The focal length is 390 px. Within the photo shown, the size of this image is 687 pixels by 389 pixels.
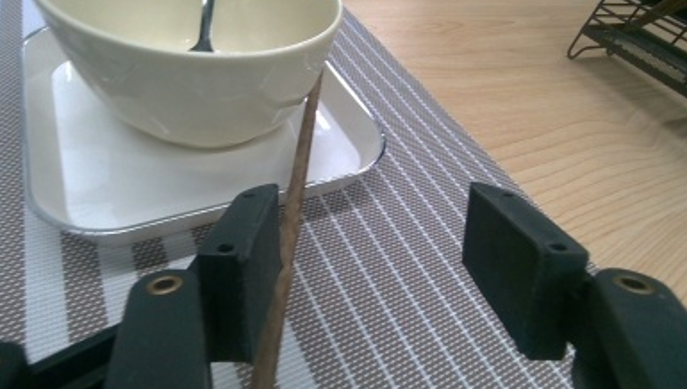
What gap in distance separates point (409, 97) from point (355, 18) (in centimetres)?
11.0

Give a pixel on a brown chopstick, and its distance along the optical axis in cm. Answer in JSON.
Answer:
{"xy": [293, 218], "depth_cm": 13.3}

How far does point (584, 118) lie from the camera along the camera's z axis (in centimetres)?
29.5

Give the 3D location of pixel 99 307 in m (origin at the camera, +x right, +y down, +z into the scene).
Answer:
(-0.084, 0.039, 0.131)

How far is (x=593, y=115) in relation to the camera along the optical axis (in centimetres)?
30.3

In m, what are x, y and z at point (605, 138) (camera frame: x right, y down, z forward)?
(0.190, -0.041, 0.283)

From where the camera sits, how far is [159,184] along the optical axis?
0.549ft

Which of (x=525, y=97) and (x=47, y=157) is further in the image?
(x=525, y=97)

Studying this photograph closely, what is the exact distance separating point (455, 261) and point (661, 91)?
1.068 ft

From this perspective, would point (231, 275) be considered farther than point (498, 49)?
No

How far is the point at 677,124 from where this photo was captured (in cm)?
32.2

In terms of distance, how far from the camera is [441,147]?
0.766 ft

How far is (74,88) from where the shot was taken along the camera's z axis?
0.637 feet

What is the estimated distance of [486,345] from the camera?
154 millimetres

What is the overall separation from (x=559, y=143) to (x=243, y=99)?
22.0 cm

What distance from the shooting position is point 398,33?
1.067 ft

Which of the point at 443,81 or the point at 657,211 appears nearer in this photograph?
the point at 657,211

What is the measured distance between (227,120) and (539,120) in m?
0.226

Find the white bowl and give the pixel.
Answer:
(184, 52)
